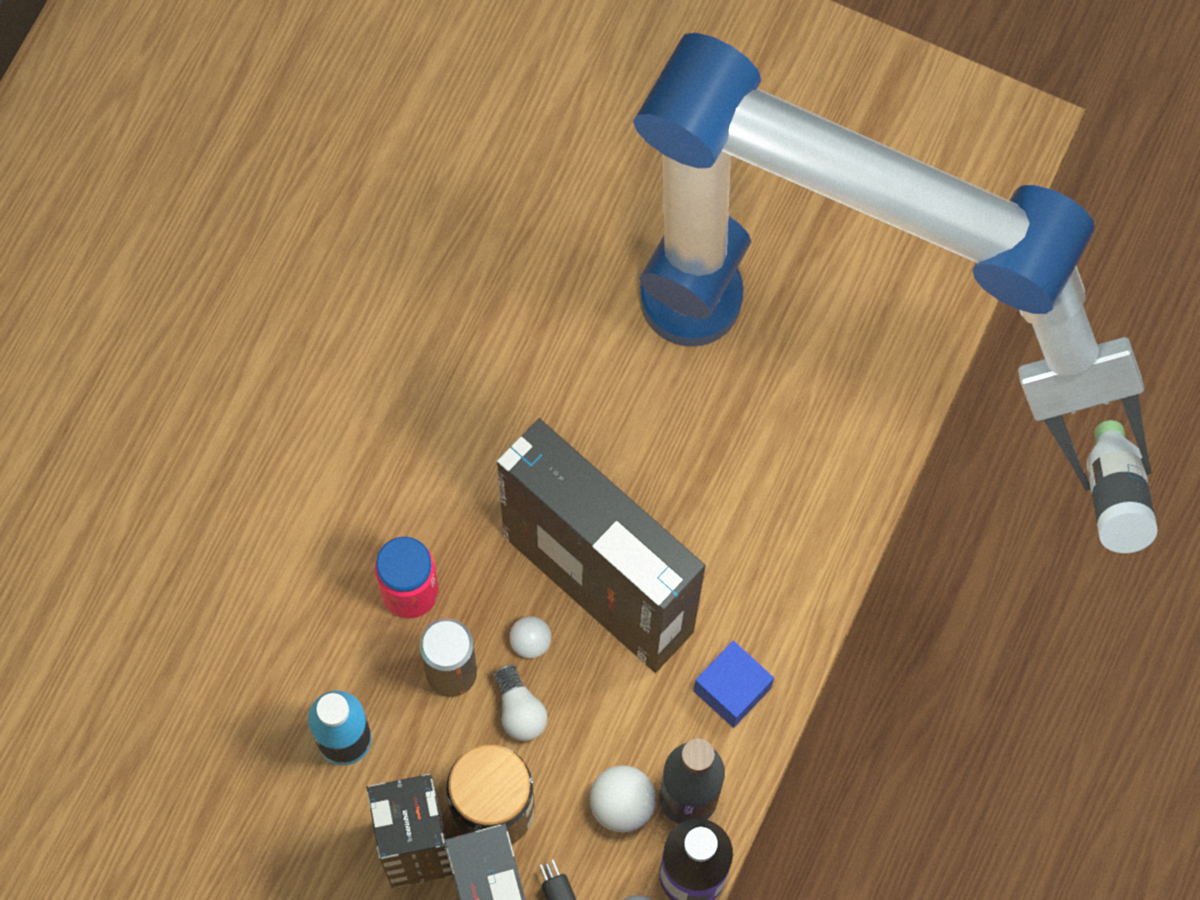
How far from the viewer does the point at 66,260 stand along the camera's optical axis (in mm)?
3072

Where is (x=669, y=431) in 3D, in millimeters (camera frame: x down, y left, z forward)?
(-20, -73, 3022)

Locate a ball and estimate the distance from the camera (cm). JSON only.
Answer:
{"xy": [530, 637], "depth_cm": 291.3}

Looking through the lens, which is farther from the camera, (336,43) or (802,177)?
(336,43)

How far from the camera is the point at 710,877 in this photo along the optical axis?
107.74 inches

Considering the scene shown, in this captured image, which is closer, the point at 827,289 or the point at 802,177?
the point at 802,177

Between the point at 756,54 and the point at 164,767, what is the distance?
100.6 cm

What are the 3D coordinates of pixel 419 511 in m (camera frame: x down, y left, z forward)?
(0.064, 0.189, 2.994)

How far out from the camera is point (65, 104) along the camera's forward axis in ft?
10.250

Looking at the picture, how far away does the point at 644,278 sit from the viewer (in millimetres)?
2937

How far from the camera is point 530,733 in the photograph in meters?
2.890

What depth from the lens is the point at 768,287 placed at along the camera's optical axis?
307.0 centimetres

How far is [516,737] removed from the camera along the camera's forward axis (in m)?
2.896

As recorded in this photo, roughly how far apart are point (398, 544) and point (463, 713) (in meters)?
0.200

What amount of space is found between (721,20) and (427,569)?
29.00 inches

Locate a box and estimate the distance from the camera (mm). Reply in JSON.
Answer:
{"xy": [599, 545], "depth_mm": 2696}

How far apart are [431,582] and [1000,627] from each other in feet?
3.515

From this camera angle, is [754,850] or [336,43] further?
[754,850]

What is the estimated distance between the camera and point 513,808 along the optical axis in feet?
9.067
